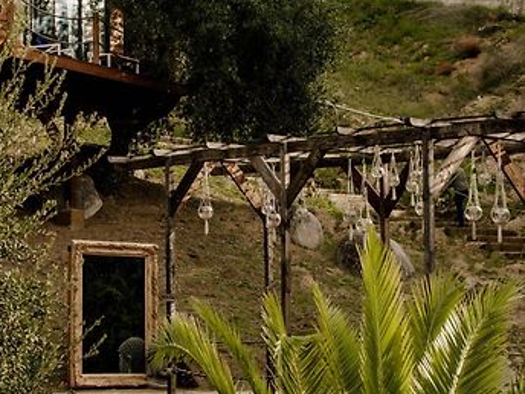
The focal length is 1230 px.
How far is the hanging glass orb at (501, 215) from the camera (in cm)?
1228.1
